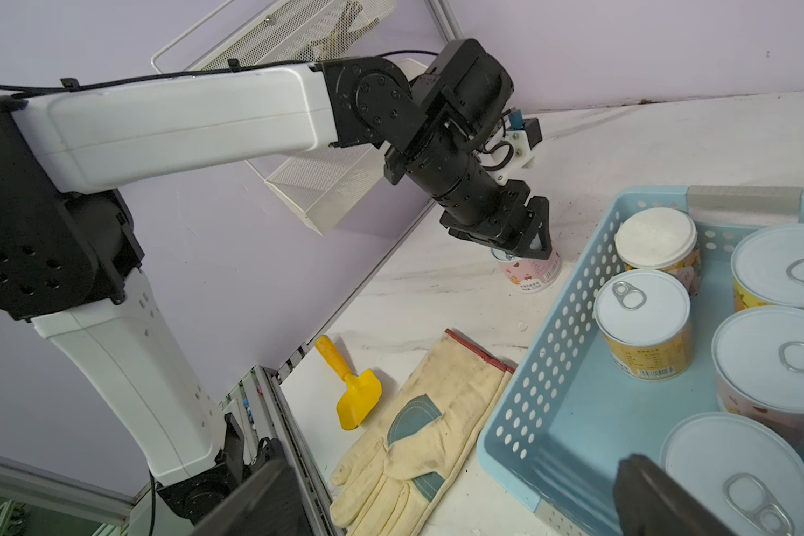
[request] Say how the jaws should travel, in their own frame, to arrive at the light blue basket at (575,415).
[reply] Measured from the fingertips in the gripper's frame, the light blue basket at (575,415) lies 11.5cm right, 18.3cm down and 19.1cm forward.
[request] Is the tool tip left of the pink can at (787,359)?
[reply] yep
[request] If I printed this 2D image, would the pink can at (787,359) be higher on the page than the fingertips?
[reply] Yep.
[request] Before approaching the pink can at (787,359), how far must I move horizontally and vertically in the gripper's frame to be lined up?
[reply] To line the gripper up with the pink can at (787,359) in its own frame, it should move 22.1cm right and 6.9cm down.
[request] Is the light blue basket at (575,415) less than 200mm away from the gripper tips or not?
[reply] nope
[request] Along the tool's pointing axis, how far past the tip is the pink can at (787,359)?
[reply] The along-axis distance from the fingertips to the pink can at (787,359) works out to 12.9cm.
